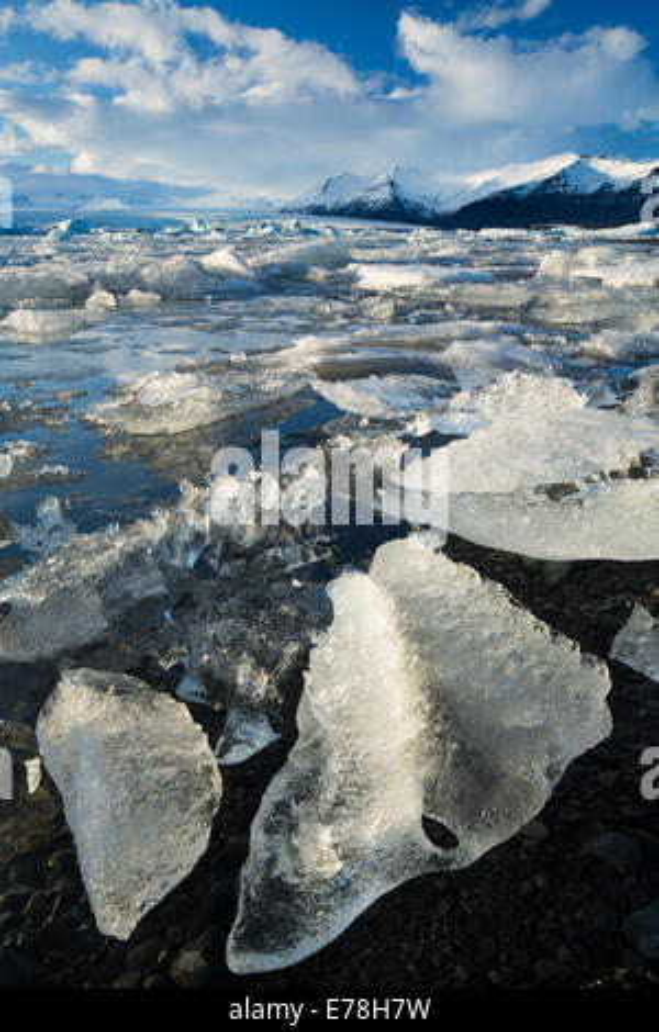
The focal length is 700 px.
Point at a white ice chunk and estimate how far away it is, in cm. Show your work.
Position in the image: (407, 747)
Opposite edges: (236, 971), (517, 607)
Size in pixels = √((517 - 236)² + (971 - 607)²) = 460 px
Real size ≈ 55.0 cm
Distance from the camera = focal length · real size / size in pixels = 700 · 55.0 / 460 = 83.7 cm
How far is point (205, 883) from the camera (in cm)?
75.8
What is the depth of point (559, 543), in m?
1.236
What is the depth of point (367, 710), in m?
0.892
